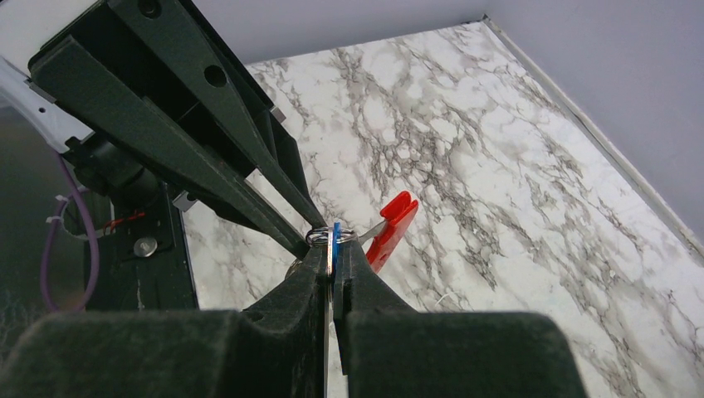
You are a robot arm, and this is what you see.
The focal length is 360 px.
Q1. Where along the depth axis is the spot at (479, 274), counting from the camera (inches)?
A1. 19.8

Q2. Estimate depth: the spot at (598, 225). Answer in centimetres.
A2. 56.0

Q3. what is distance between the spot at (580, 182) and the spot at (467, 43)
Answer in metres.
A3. 0.380

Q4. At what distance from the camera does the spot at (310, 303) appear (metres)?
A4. 0.084

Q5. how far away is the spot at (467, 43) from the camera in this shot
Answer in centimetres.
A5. 77.2

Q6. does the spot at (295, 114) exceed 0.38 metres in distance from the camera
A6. Yes.

